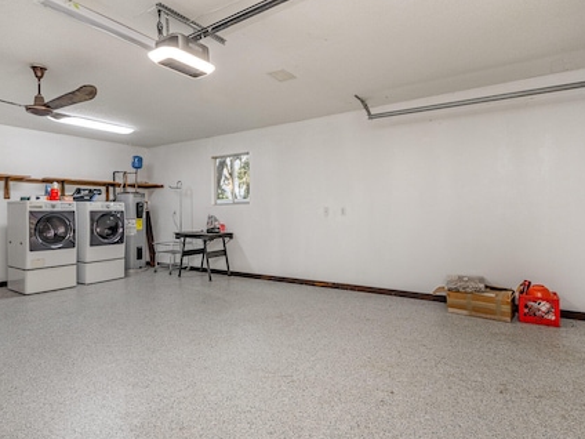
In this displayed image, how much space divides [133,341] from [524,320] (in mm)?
3982

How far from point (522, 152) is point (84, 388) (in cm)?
490

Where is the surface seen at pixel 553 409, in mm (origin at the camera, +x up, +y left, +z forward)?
(-1118, -1541, 2177)

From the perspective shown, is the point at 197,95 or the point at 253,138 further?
the point at 253,138

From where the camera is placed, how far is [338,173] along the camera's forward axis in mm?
5588

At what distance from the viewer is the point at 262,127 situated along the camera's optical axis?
6.39 metres

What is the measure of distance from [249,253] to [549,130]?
480 cm

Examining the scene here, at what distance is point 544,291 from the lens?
153 inches

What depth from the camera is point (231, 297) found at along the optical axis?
16.4ft

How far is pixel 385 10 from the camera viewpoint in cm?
268

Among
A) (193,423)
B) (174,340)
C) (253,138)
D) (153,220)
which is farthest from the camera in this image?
(153,220)

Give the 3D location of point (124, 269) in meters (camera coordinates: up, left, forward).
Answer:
(-0.97, 3.29, 6.87)

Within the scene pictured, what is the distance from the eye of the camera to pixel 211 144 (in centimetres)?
712

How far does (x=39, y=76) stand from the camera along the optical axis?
362cm

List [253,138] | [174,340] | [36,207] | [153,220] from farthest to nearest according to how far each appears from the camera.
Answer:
[153,220] > [253,138] > [36,207] > [174,340]

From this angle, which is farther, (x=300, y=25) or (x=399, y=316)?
(x=399, y=316)

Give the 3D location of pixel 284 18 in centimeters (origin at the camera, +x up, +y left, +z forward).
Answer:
(159, 7, 275)

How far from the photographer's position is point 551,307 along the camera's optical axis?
375 centimetres

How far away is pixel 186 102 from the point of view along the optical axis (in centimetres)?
485

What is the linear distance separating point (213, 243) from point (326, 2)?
522 cm

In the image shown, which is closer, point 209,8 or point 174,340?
point 209,8

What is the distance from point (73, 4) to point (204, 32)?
0.89 m

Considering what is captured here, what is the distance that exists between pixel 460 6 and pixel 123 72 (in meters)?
3.28
